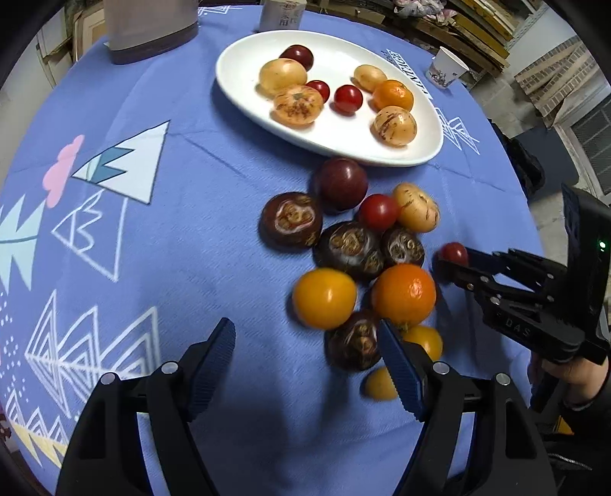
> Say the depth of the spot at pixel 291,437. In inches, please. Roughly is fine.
5
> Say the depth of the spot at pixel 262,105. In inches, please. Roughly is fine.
7
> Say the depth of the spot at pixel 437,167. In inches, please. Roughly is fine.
9
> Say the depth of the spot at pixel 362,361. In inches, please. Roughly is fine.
5
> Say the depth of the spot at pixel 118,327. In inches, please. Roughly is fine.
5
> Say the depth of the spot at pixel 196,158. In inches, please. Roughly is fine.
6
